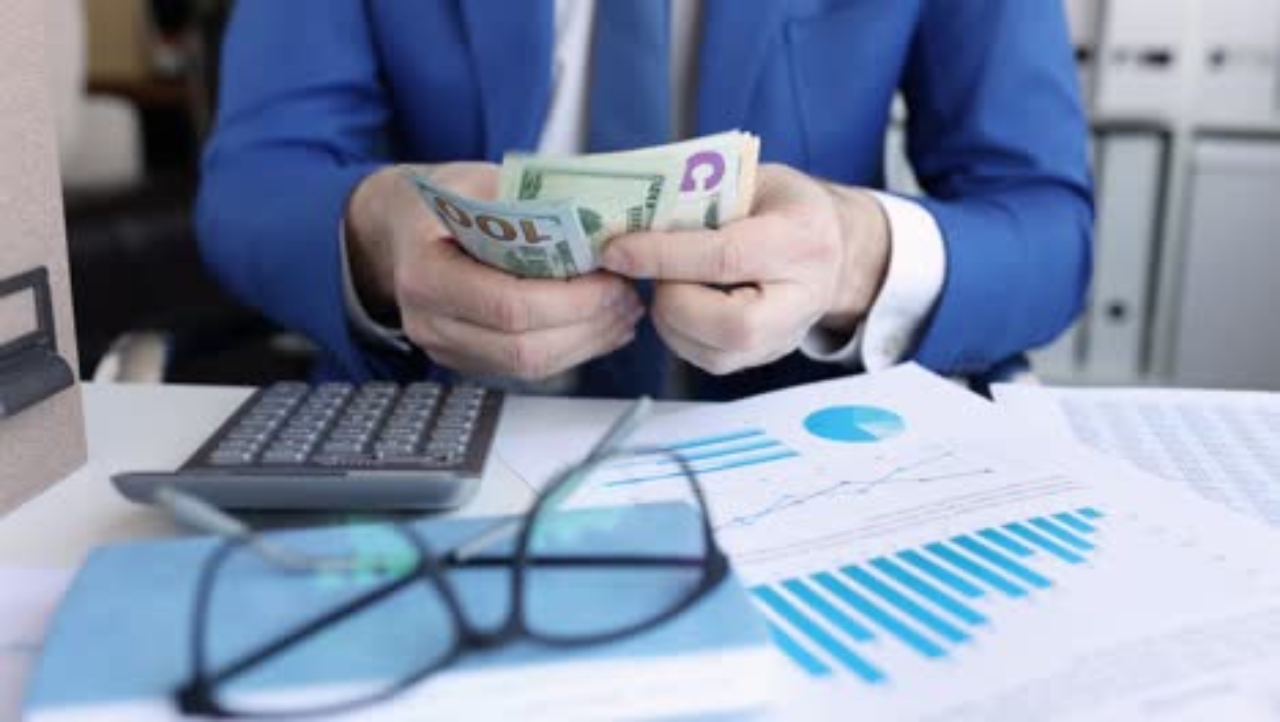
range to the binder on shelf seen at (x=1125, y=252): 186.1 cm.
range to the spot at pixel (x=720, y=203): 65.9 cm.
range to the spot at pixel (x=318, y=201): 79.8 cm.
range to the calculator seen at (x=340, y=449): 63.1 cm.
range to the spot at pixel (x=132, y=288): 176.6 cm.
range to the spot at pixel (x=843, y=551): 57.4 cm.
